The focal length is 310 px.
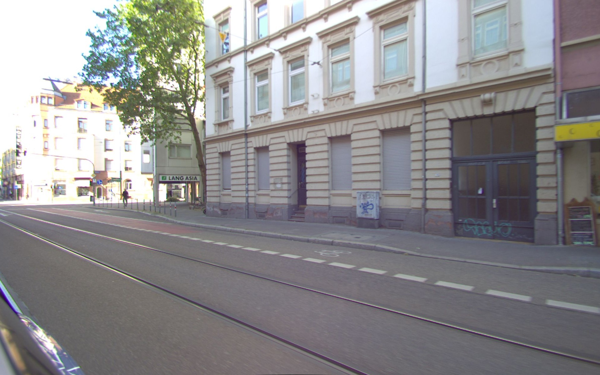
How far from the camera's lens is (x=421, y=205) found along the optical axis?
33.6 ft

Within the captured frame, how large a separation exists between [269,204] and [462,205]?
8.44 metres

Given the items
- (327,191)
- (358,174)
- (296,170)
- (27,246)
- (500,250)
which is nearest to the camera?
(500,250)

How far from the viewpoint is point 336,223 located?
12.3 m

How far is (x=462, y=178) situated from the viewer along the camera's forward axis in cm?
959

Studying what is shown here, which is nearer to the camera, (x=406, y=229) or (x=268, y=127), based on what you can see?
(x=406, y=229)

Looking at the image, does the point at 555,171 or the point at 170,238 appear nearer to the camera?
the point at 555,171

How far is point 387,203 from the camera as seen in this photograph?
441 inches

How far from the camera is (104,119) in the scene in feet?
186

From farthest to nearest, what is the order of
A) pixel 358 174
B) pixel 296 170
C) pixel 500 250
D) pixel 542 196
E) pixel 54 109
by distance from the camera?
1. pixel 54 109
2. pixel 296 170
3. pixel 358 174
4. pixel 542 196
5. pixel 500 250

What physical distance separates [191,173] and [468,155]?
26988 millimetres

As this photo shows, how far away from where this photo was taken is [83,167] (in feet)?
179

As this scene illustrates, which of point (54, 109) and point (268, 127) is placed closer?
point (268, 127)

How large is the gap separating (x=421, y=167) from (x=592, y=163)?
4.08 meters

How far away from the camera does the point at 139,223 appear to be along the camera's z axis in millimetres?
16247

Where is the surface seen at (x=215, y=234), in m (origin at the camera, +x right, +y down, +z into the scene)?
(-2.95, 1.72, 11.56)

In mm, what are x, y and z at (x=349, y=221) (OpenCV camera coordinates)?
(2067, 1306, 11936)

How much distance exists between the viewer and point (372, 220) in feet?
36.1

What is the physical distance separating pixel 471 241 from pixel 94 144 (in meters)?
62.9

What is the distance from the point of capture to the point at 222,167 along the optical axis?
1758 cm

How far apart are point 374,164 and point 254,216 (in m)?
6.85

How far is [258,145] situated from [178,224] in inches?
224

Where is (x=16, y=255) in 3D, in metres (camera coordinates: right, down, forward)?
(-6.73, 1.61, 7.51)
